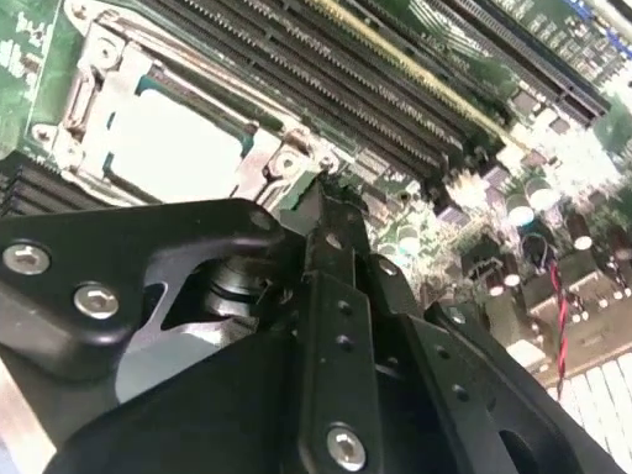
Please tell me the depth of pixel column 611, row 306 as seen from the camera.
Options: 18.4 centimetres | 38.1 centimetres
18.4 centimetres
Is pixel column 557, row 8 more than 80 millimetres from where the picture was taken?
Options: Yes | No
Yes
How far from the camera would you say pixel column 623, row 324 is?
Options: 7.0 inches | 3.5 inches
7.0 inches
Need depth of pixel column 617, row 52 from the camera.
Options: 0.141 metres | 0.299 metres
0.141 metres
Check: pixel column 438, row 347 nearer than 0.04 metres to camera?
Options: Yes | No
No
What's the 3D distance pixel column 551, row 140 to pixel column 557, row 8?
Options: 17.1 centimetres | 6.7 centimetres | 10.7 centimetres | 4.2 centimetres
4.2 centimetres
